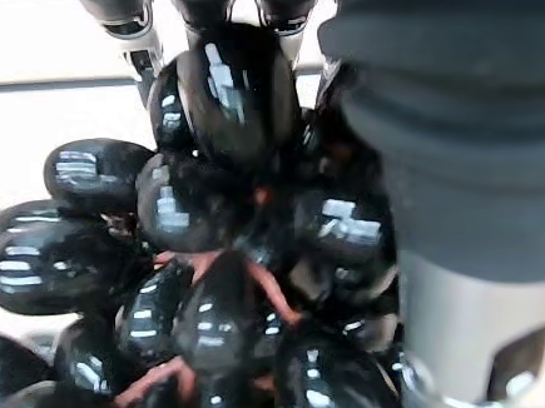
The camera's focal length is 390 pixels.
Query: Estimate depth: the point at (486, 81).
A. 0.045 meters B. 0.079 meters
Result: A. 0.045 meters
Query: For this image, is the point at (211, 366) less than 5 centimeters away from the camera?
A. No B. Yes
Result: A. No
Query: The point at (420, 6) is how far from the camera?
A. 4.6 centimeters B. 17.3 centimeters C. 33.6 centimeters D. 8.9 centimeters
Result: A. 4.6 centimeters
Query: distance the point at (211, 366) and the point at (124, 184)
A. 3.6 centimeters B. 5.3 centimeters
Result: B. 5.3 centimeters
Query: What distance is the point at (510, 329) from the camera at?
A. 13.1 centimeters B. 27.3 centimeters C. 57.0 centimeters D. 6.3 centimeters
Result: D. 6.3 centimeters
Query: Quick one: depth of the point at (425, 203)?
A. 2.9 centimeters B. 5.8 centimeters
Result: B. 5.8 centimeters
